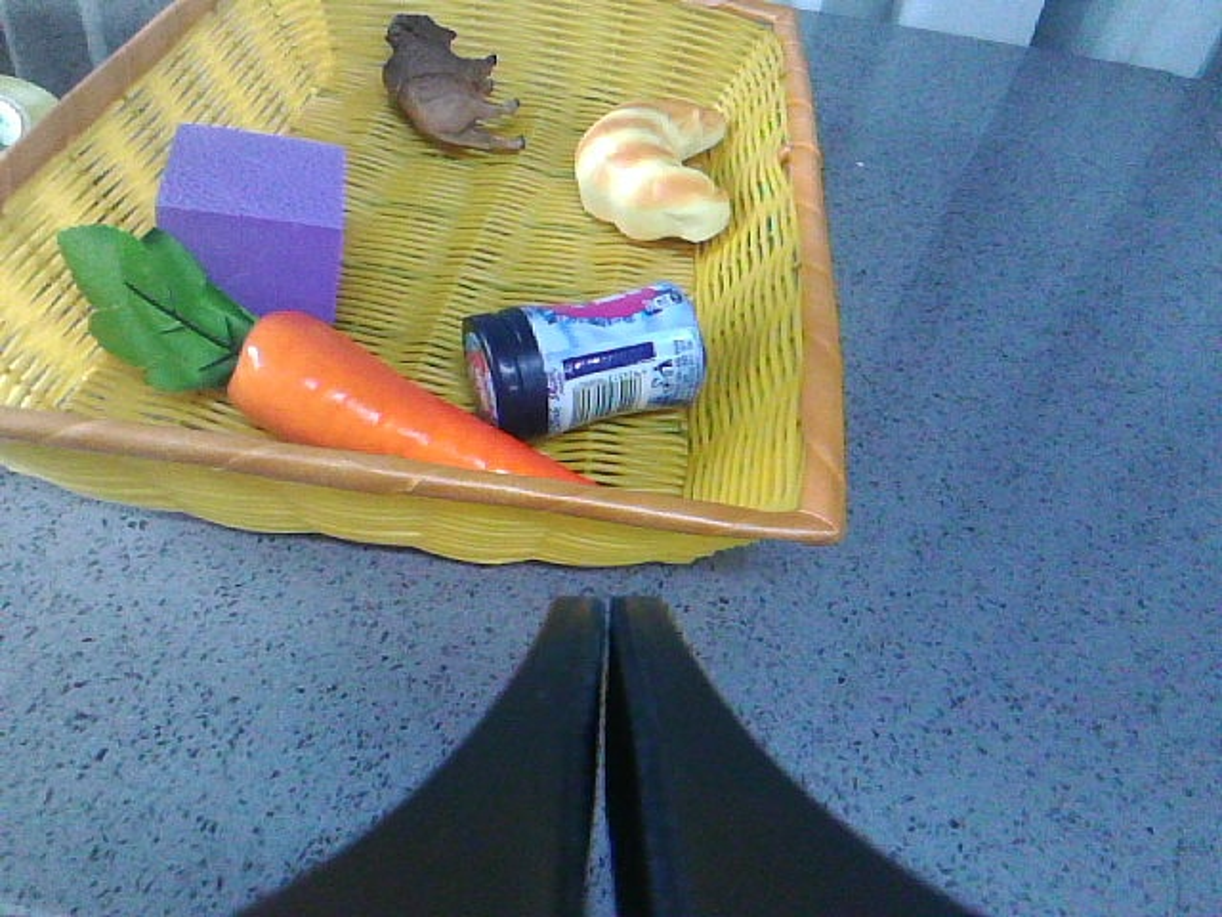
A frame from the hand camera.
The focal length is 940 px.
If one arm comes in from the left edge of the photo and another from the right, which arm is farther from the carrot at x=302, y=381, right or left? right
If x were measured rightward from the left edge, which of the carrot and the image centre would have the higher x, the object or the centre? the centre
